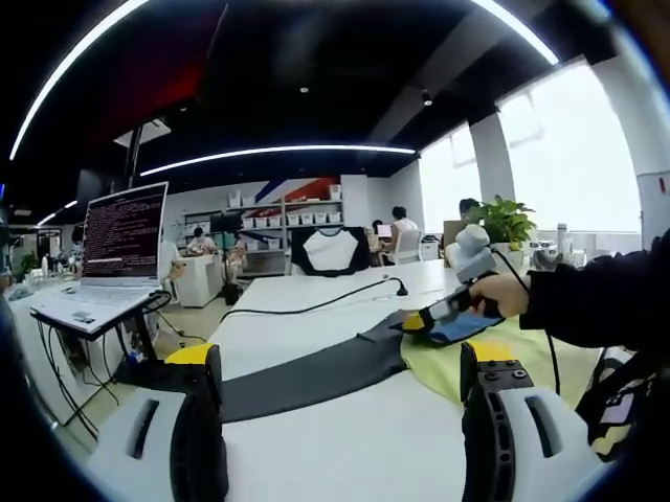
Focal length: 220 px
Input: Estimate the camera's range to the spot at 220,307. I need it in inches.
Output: 112.0 inches
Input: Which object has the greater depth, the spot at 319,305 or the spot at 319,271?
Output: The spot at 319,271
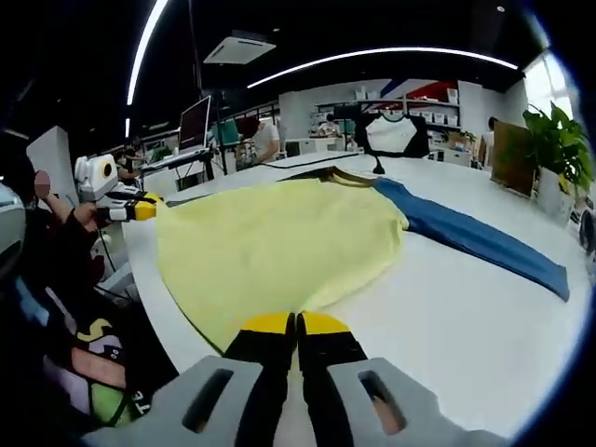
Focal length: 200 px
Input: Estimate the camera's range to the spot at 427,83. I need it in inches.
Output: 123.5 inches
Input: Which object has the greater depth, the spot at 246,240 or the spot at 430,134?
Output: The spot at 430,134
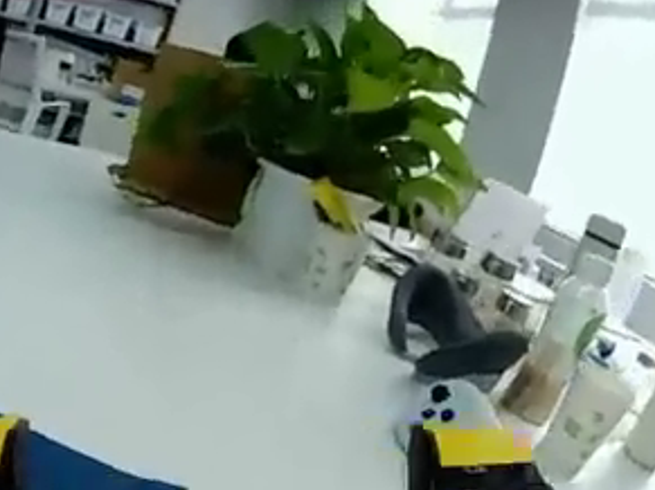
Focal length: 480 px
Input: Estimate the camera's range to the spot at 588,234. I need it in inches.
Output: 22.5 inches
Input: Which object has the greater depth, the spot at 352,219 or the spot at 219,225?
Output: The spot at 219,225
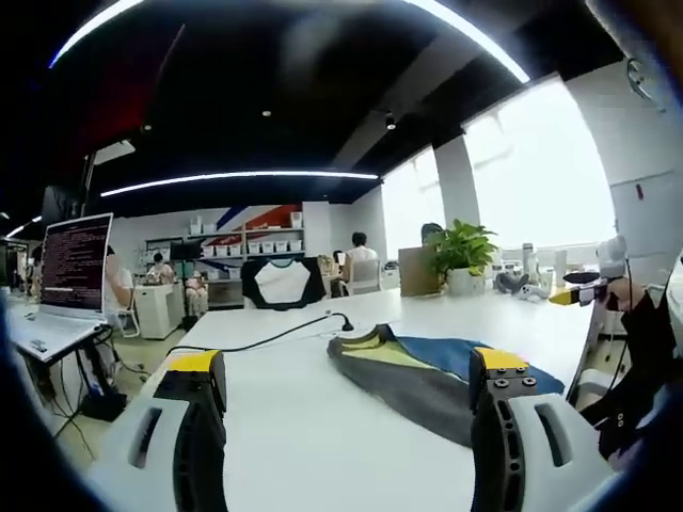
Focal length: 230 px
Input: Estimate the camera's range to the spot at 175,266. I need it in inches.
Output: 120.5 inches
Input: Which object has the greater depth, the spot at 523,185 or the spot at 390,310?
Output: The spot at 523,185
